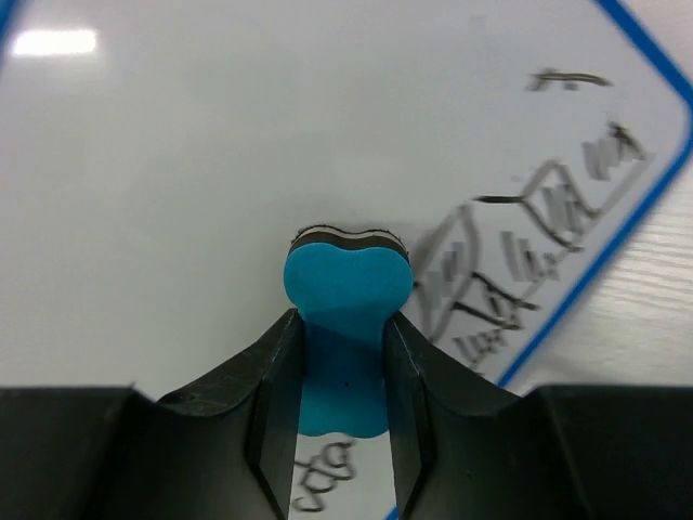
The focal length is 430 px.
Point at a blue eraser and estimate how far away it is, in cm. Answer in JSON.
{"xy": [348, 281], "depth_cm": 12.7}
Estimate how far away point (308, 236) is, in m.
0.131
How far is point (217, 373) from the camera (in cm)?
8.8
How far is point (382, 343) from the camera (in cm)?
13.2
